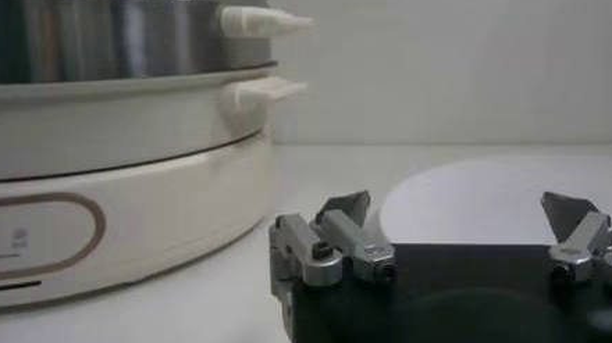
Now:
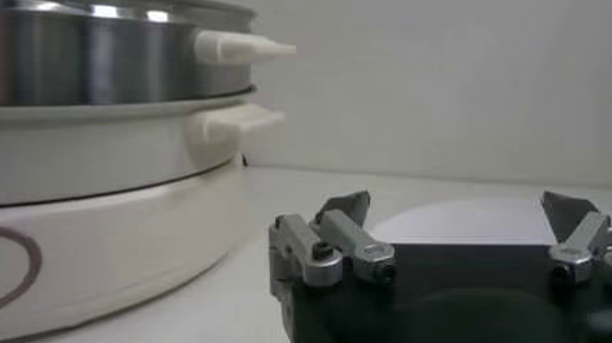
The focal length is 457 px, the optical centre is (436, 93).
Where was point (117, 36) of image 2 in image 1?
[147, 14]
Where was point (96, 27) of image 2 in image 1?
[127, 6]
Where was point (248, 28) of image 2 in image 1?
[267, 3]
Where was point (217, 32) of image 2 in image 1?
[240, 7]
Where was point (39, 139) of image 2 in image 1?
[90, 113]
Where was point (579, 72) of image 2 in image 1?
[585, 29]
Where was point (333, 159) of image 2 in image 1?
[351, 131]
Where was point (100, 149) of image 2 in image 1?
[144, 120]
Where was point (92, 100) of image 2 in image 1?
[130, 75]
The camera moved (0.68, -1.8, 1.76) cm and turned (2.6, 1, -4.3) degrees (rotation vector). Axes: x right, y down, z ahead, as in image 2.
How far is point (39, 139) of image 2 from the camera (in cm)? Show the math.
Same point in image 1: (90, 113)
Lens distortion: small
With the camera's turn undone = (90, 113) rotated by (-2.6, -1, 4.3) degrees = (75, 107)
Shift in x = 75 - 39 = 36 px
Pixels from centre = 75 - 436 = -361 px
Depth = (focal length * move right - pixels from centre * move ahead) / shift = (457 * 0.68 - (-361) * 1.76) / 36 = (310.76 - (-635.36)) / 36 = 946.12 / 36 = 26.3 cm
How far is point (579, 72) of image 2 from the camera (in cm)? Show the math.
Same point in image 1: (585, 29)
Lens distortion: small
With the camera's turn undone = (585, 29) rotated by (-2.6, -1, 4.3) degrees = (579, 61)
Shift in y = 61 - 72 = -11 px
Pixels from centre = 61 - 93 = -32 px
Depth = (focal length * move down - pixels from centre * move ahead) / shift = (457 * (-1.8) - (-32) * 1.76) / (-11) = (-822.6 - (-56.32)) / (-11) = -766.28 / (-11) = 69.7 cm
